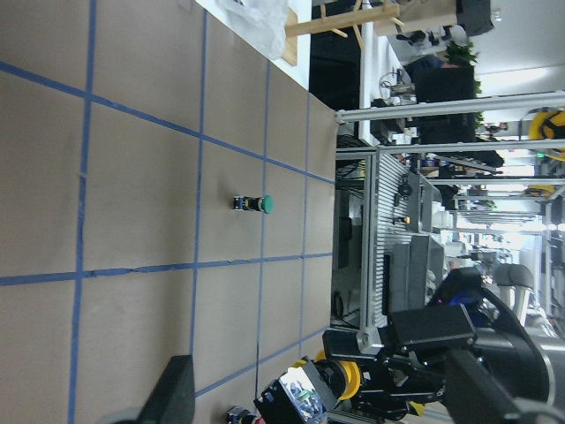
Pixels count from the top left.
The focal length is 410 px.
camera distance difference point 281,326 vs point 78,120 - 40.3 centimeters
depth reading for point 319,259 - 103.6 centimeters
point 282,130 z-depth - 87.8 centimeters
